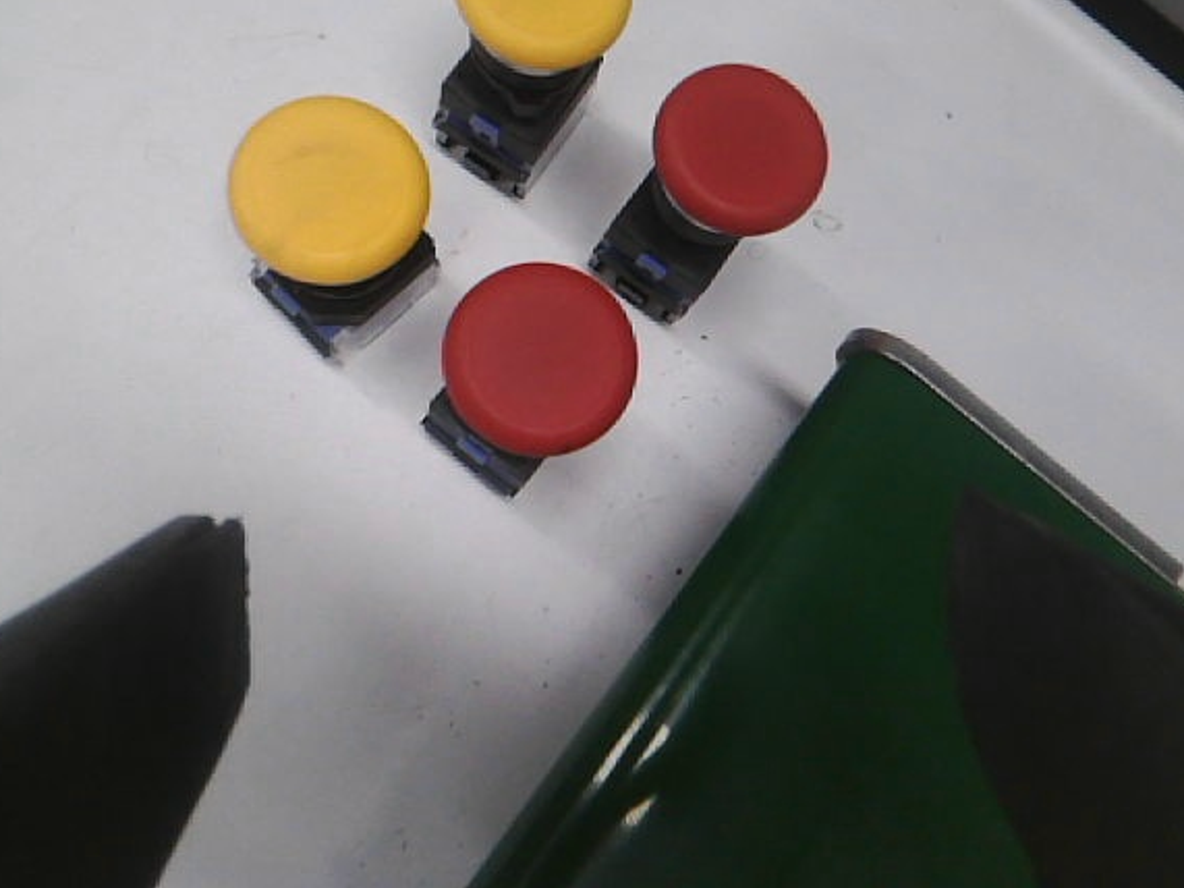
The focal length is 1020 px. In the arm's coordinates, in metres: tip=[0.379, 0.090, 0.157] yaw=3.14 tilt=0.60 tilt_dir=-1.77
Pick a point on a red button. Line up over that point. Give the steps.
Red button: pixel (538, 341)
Where the gripper would land: (503, 608)
Offset right in the image ≈ -0.001 m
Offset up in the image ≈ 0.052 m
Image right, in the arm's axes = (cos(yaw), sin(yaw)) = (cos(3.14), sin(3.14)) = (-1.000, 0.002)
Image up, in the arm's axes = (-sin(yaw), cos(yaw)) = (-0.002, -1.000)
Move = offset right × image right + offset up × image up = -0.001 × (-1.000, 0.002) + 0.052 × (-0.002, -1.000) = (0.001, -0.052) m
Goal = tip + move = (0.379, 0.090) + (0.001, -0.052) = (0.380, 0.038) m
Length of the move = √(0.001² + (-0.052)²) = 0.052 m
Already lined up (within 0.02 m)? 0.052 ≥ 0.02, so no
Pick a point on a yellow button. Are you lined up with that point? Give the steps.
Yellow button: pixel (330, 175)
Where the gripper would land: (503, 608)
Offset right in the image ≈ -0.042 m
Offset up in the image ≈ 0.083 m
Image right, in the arm's axes = (cos(yaw), sin(yaw)) = (cos(3.14), sin(3.14)) = (-1.000, 0.002)
Image up, in the arm's axes = (-sin(yaw), cos(yaw)) = (-0.002, -1.000)
Move = offset right × image right + offset up × image up = -0.042 × (-1.000, 0.002) + 0.083 × (-0.002, -1.000) = (0.042, -0.083) m
Goal = tip + move = (0.379, 0.090) + (0.042, -0.083) = (0.421, 0.007) m
Length of the move = √(0.042² + (-0.083)²) = 0.093 m
Lined up (within 0.02 m)? 0.093 ≥ 0.02, so no
